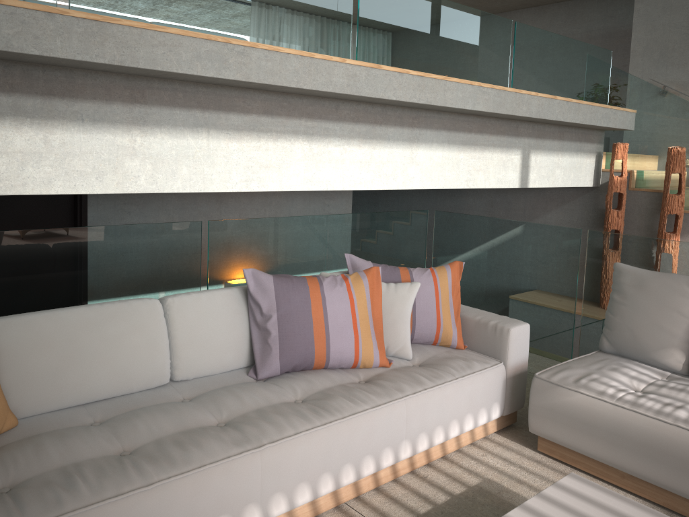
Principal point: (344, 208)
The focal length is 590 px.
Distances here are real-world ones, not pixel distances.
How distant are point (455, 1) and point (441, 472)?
31.9ft

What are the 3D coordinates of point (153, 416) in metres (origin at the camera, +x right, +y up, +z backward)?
(-0.73, -0.79, -2.26)

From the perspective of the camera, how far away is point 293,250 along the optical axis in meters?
4.24

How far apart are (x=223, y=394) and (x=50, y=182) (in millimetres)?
1225

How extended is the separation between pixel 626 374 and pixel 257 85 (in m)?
2.36

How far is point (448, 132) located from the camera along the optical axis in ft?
14.6

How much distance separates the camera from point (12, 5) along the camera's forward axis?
7.40 feet

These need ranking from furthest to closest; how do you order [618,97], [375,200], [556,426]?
[375,200] > [618,97] > [556,426]

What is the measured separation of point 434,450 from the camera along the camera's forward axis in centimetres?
279

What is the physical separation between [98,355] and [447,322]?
68.7 inches

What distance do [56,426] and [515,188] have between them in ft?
18.6

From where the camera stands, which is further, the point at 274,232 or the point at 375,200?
the point at 375,200

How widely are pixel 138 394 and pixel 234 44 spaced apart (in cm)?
166

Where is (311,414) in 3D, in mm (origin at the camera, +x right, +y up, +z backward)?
(-132, -813, -2350)

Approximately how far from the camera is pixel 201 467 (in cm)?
195

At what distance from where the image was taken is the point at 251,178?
11.0 ft

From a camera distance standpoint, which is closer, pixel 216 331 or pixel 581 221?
pixel 216 331

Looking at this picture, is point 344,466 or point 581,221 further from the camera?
point 581,221

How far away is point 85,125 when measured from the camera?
2753mm

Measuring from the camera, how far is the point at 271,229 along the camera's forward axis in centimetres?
410

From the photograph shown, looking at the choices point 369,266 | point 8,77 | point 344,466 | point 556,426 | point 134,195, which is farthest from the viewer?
point 134,195

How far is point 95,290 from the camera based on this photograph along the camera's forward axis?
3.36 m

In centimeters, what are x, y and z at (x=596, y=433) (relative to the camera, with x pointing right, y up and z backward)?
(113, -101, -266)
